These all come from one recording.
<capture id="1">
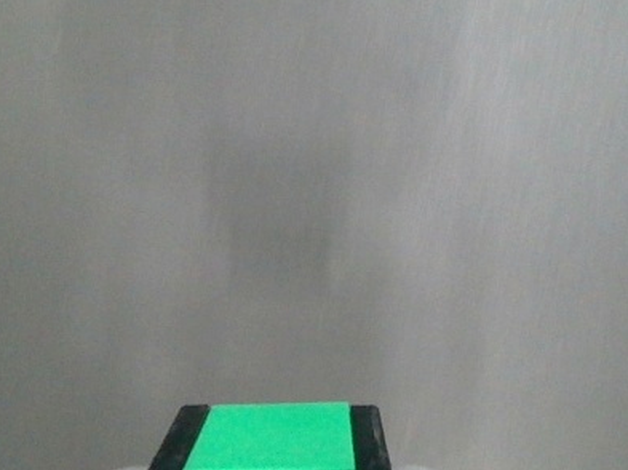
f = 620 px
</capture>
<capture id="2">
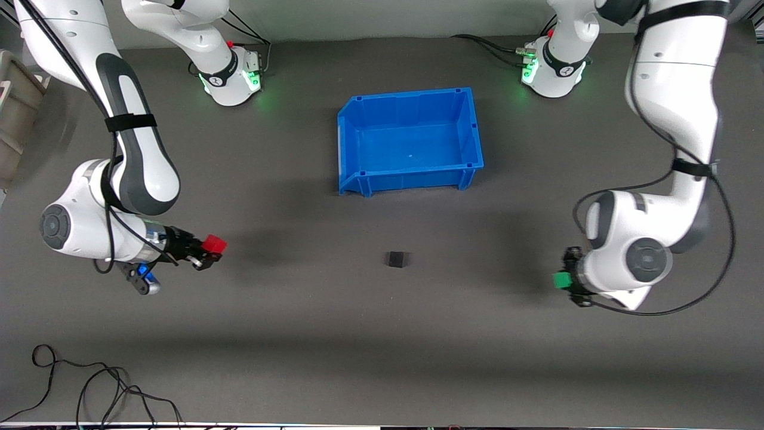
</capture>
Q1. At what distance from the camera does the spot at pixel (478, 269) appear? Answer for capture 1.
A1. ~22 centimetres.

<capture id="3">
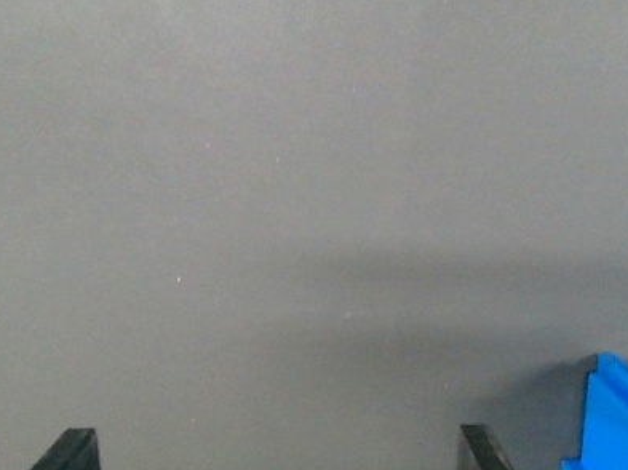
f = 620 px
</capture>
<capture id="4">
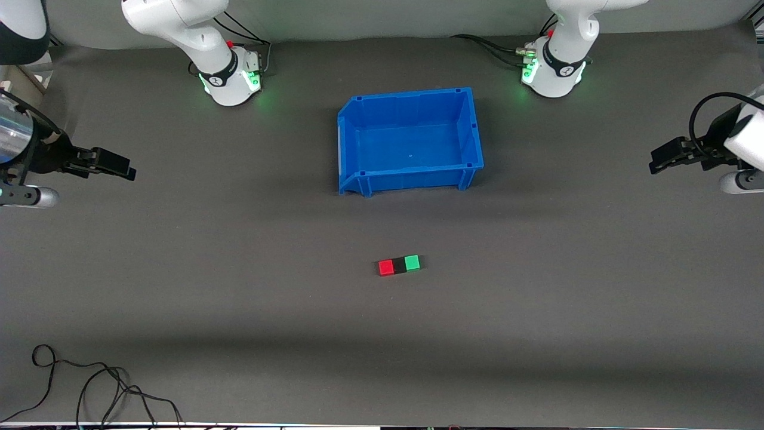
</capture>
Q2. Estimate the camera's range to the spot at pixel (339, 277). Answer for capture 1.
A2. ~22 centimetres.

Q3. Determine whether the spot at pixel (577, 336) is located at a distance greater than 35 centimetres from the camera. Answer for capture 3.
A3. Yes.

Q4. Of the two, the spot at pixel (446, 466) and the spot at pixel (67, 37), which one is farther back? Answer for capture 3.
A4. The spot at pixel (446, 466).

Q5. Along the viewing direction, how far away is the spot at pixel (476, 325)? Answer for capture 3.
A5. ~58 centimetres.

